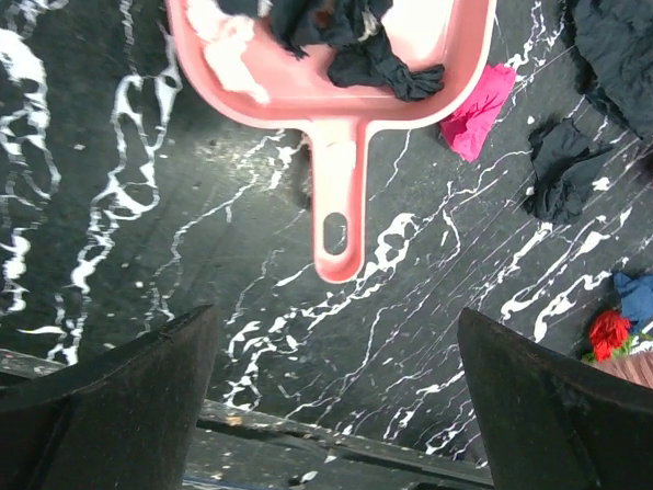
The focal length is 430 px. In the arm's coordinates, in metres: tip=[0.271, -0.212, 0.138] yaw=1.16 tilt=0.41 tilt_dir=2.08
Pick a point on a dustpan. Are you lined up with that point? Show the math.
Dustpan: pixel (338, 186)
Where the gripper would land: (285, 191)
Gap right in the image ≈ 0.021 m
Gap up in the image ≈ 0.016 m
Image right, in the arm's axes = (cos(yaw), sin(yaw)) = (cos(1.16), sin(1.16)) = (0.399, 0.917)
Image up, in the arm's axes = (-sin(yaw), cos(yaw)) = (-0.917, 0.399)
Move = gap right * image right + gap up * image up = 0.021 * (0.399, 0.917) + 0.016 * (-0.917, 0.399) = (-0.006, 0.026) m
Target = tip + move = (0.271, -0.212) + (-0.006, 0.026) = (0.265, -0.186) m
Distance to move = sqrt((-0.006)^2 + 0.026^2) = 0.027 m
Lined up (within 0.02 m)? 0.027 >= 0.02, so no
